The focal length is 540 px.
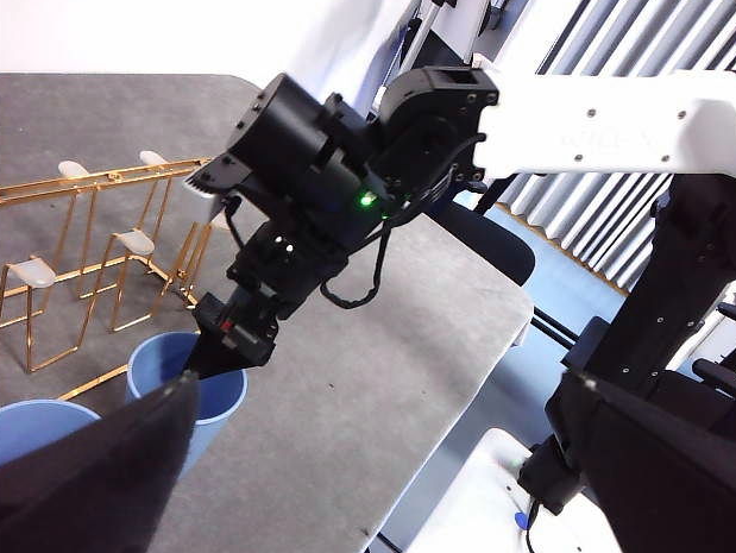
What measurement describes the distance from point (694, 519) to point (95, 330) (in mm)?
534

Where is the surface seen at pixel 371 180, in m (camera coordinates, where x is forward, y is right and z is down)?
(0.326, 0.002, -0.058)

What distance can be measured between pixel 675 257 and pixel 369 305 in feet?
1.337

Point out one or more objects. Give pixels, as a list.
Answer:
- rack (98, 247)

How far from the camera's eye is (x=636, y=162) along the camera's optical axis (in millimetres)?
339

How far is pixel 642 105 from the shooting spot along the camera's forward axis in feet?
1.058

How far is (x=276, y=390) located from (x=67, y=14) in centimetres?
64.9

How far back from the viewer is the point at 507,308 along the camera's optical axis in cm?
90.7

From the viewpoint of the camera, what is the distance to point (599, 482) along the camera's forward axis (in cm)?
11.4

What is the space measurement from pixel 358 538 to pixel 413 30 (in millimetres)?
1392

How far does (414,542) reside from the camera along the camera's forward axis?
1.632ft

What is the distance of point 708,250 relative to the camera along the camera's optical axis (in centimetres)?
39.3

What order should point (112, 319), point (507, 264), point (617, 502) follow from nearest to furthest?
point (617, 502) → point (112, 319) → point (507, 264)

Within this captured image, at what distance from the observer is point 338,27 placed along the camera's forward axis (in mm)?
1361

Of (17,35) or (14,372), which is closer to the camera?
(14,372)

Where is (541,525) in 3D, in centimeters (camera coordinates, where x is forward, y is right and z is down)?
(57.2, 18.5, 26.5)

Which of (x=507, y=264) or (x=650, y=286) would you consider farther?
(x=507, y=264)

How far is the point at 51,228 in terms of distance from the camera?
59.5 cm
